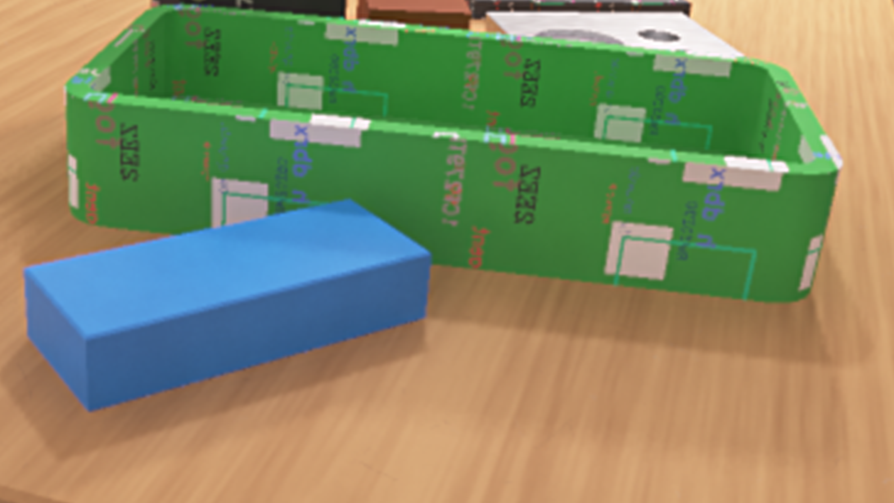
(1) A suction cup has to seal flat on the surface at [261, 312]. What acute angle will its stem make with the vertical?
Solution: Around 90°
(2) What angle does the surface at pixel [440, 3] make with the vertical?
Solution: Around 88°
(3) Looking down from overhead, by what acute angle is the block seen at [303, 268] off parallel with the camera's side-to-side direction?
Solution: Around 37°
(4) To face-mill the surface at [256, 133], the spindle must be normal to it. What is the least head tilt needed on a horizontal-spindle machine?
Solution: Around 0°
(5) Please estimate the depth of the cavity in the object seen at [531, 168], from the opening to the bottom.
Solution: Around 33 millimeters
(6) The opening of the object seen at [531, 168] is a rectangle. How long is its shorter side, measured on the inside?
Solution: Around 97 millimeters
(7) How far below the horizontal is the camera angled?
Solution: Around 26°
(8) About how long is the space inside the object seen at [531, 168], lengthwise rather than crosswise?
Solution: Around 214 millimeters
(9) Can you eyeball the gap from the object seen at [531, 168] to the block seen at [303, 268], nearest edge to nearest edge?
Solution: Around 5 millimeters
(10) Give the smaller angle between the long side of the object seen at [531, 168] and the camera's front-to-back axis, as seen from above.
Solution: Around 89°
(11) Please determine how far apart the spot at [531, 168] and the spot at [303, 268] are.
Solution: Around 78 millimeters
